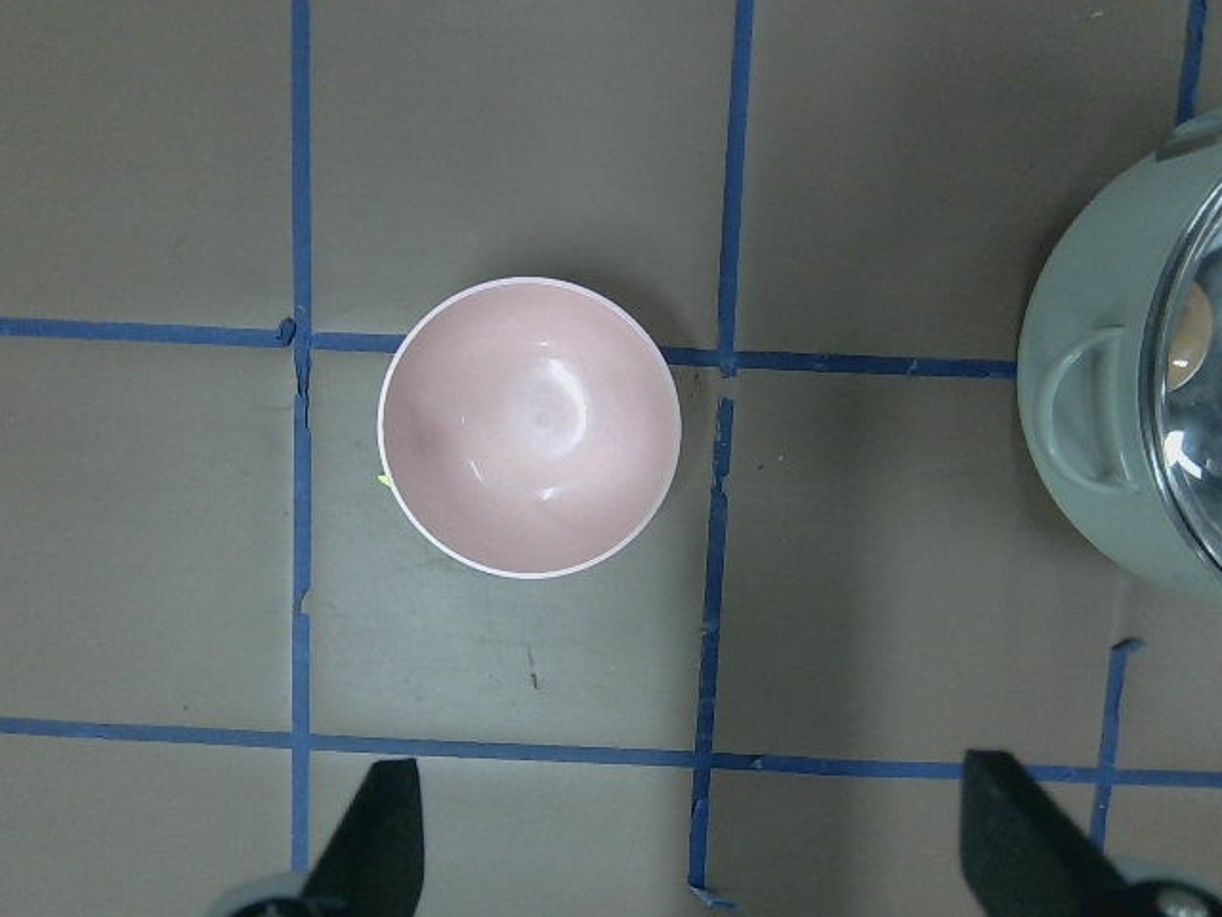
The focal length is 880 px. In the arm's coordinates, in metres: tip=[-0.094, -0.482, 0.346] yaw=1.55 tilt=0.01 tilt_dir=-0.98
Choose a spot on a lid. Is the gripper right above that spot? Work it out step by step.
Lid: pixel (1190, 363)
Going straight down, the gripper lands at: (648, 511)
Gap right in the image ~ 0.270 m
Gap up in the image ~ 0.070 m
Image right, in the arm's axes = (cos(yaw), sin(yaw)) = (cos(1.55), sin(1.55)) = (0.021, 1.000)
Image up, in the arm's axes = (-sin(yaw), cos(yaw)) = (-1.000, 0.021)
Move = gap right * image right + gap up * image up = 0.270 * (0.021, 1.000) + 0.070 * (-1.000, 0.021) = (-0.064, 0.271) m
Target = tip + move = (-0.094, -0.482) + (-0.064, 0.271) = (-0.158, -0.211) m
Distance to move = sqrt((-0.064)**2 + 0.271**2) = 0.278 m
Lined up (within 0.02 m)? 0.278 >= 0.02, so no
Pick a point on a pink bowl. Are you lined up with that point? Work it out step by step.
Pink bowl: pixel (527, 409)
Going straight down, the gripper lands at: (648, 511)
Gap right in the image ~ -0.066 m
Gap up in the image ~ 0.049 m
Image right, in the arm's axes = (cos(yaw), sin(yaw)) = (cos(1.55), sin(1.55)) = (0.021, 1.000)
Image up, in the arm's axes = (-sin(yaw), cos(yaw)) = (-1.000, 0.021)
Move = gap right * image right + gap up * image up = -0.066 * (0.021, 1.000) + 0.049 * (-1.000, 0.021) = (-0.050, -0.065) m
Target = tip + move = (-0.094, -0.482) + (-0.050, -0.065) = (-0.144, -0.547) m
Distance to move = sqrt((-0.050)**2 + (-0.065)**2) = 0.082 m
Lined up (within 0.02 m)? 0.082 >= 0.02, so no
